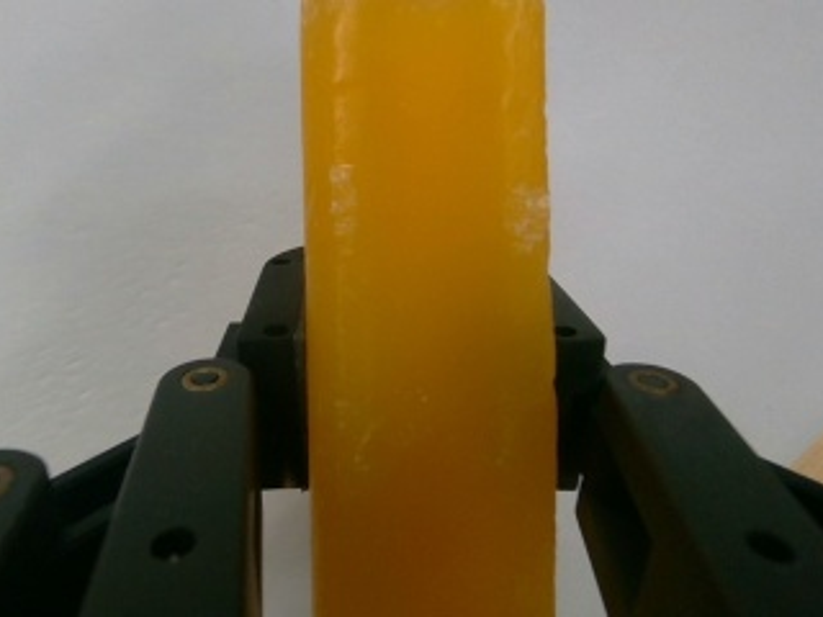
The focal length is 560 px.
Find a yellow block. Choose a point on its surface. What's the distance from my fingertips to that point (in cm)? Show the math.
Where the fingertips would meet: pixel (385, 284), depth ≈ 10.8 cm
Yellow block: pixel (430, 322), depth ≈ 7.4 cm
Forward = object depth - fingertip depth = 7.4 - 10.8 = -3.4 cm
Right of the fingertips ≈ 0.5 cm
Down from the fingertips ≈ 0.6 cm
Straight-line distance = √(forward² + right² + down²) = √((-3.4)² + 0.5² + 0.6²) = 3.5 cm
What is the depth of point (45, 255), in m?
0.162
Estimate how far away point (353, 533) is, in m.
0.075
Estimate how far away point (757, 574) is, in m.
0.048
